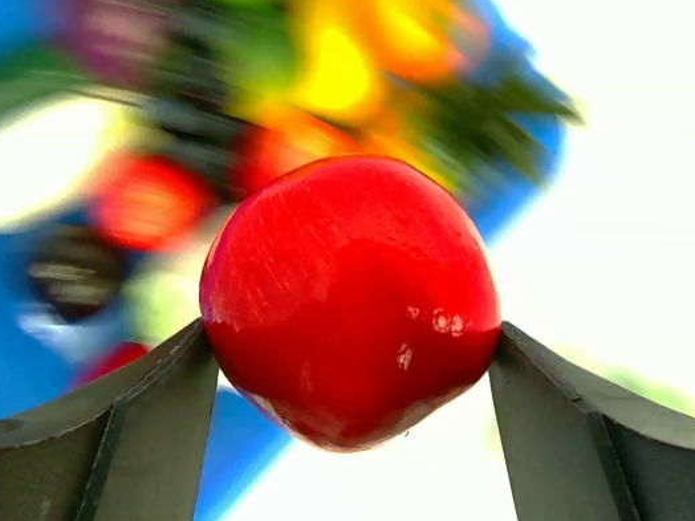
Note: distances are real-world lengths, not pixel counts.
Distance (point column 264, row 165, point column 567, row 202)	329 mm
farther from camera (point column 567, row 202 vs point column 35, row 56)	Point column 567, row 202
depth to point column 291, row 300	112 mm
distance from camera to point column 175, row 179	316 mm
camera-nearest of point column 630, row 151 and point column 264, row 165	Point column 264, row 165
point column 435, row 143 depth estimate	335 mm
